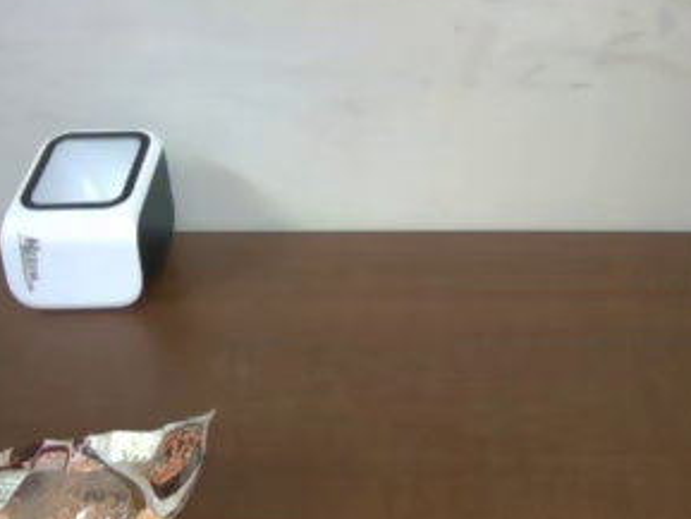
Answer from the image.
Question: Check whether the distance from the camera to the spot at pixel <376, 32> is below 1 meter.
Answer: Yep

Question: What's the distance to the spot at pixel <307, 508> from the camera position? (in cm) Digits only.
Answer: 35.3

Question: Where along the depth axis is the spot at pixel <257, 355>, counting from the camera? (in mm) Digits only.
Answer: 480

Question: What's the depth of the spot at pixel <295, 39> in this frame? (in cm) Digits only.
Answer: 59.2

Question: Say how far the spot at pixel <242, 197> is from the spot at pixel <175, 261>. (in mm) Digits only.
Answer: 81

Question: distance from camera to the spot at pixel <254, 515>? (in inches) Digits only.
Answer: 13.9

